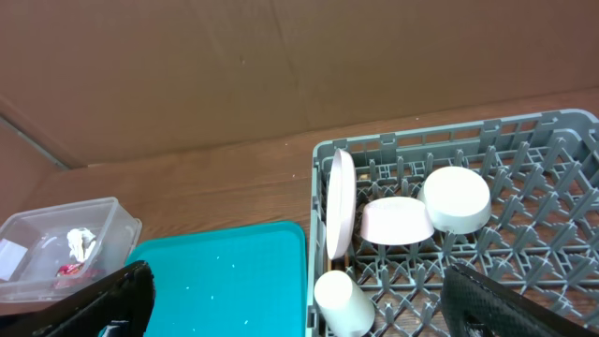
Estimate the camera's range to the rack near (562, 233). Use cm. Digits only. 45.5
Estimate the camera's range to point (477, 188). Use cm. Digits only. 47.8
Estimate the camera's range to point (312, 267). Use cm. Digits only. 46.7
Estimate the camera's range to point (595, 139). Use cm. Digits only. 50.9
Estimate the camera's range to point (209, 209). Use cm. Digits only. 73.6
